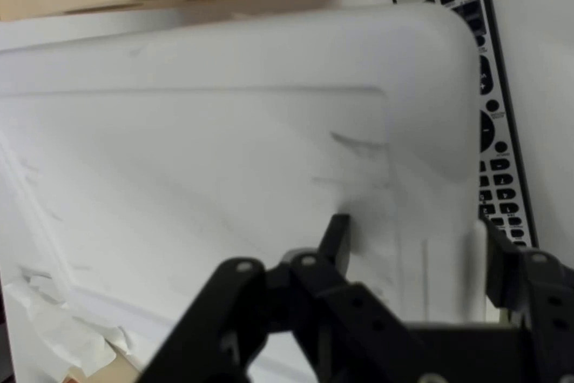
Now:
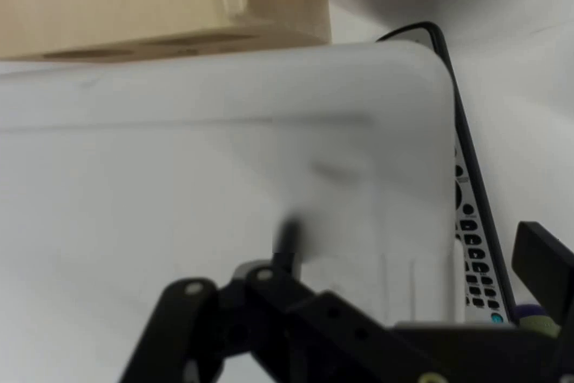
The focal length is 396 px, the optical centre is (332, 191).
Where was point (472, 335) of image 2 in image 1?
on the gripper
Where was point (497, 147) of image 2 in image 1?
[516, 96]
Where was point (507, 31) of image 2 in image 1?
out of view
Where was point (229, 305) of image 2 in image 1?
on the gripper
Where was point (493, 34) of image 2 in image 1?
out of view
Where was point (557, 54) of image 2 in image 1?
out of view
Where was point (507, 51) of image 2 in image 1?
out of view
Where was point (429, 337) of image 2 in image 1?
on the gripper
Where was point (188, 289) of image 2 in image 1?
on the gripper
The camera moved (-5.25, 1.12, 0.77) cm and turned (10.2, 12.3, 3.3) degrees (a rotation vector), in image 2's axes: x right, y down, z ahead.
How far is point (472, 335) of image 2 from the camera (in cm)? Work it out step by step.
In image 1: it moves with the camera, so can't triangulate
Depth by eye ≈ 9.3 cm
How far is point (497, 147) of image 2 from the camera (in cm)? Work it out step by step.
In image 1: (516, 96)
Lens distortion: small
With the camera's turn undone = (516, 96) rotated by (-10.2, -12.3, -3.3) degrees = (414, 165)
Parallax in x = 414 − 497 = -83 px
Pixels from centre = 414 − 332 = 82 px
Depth = (focal length × move right − pixels from centre × move ahead) ÷ parallax = (396 × (-5.25) − 82 × 0.77) ÷ (-83) = (-2079 − 63.14) ÷ (-83) = -2142.14 ÷ (-83) = 25.8 cm
